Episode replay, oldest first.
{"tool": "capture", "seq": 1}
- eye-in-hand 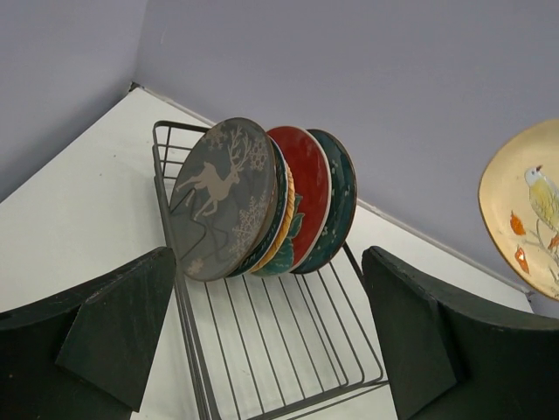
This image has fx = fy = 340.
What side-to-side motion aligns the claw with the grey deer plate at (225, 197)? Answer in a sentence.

The left/right gap between the gripper fingers and the grey deer plate at (225, 197) measures 6.2 centimetres to the left.

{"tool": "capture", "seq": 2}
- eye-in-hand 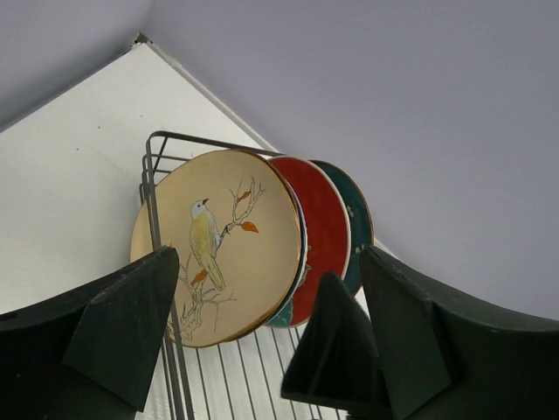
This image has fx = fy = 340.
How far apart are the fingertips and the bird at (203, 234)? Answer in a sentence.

Measured at the fingertips, my distance to the bird at (203, 234) is 22.6 centimetres.

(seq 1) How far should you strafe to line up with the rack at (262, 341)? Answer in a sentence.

The lateral move that lines the hand up with the rack at (262, 341) is 2.0 centimetres to the left.

